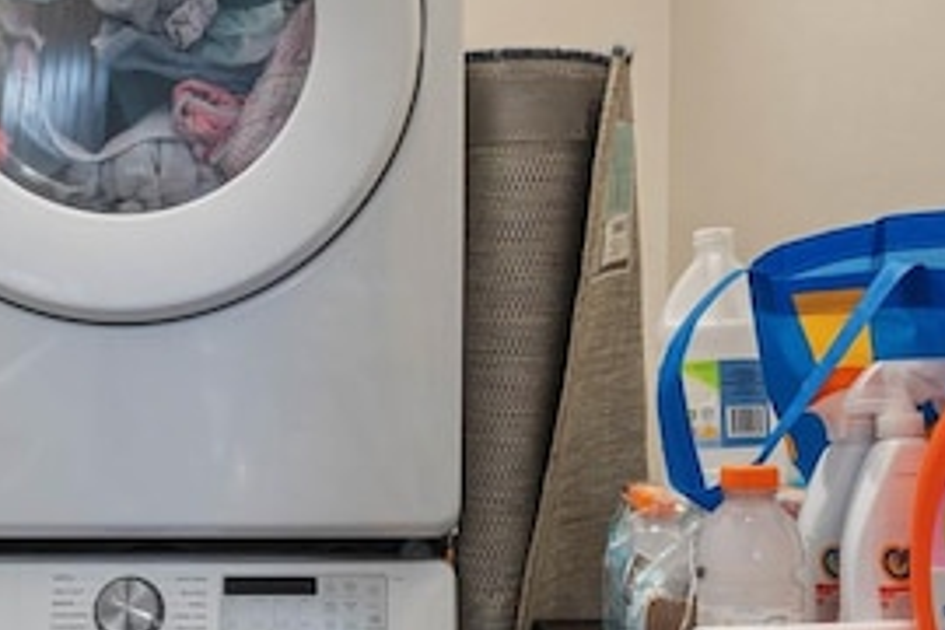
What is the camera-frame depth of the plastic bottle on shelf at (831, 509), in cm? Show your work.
Opposite edges: (870, 372), (815, 617)
Actual size parallel to the image plane ~ 17.4 cm
Apparent size = sqrt((870 - 815)**2 + (617 - 372)**2) = 251 px
Focal length ~ 1800 px
Depth = focal length * actual size / apparent size = 1800 * 17.4 / 251 = 124.8 cm
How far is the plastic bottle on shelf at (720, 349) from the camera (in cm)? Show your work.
Opposite edges: (695, 233), (720, 470)
Actual size parallel to the image plane ~ 20.6 cm
Apparent size = sqrt((720 - 695)**2 + (470 - 233)**2) = 238 px
Depth = focal length * actual size / apparent size = 1800 * 20.6 / 238 = 155.8 cm
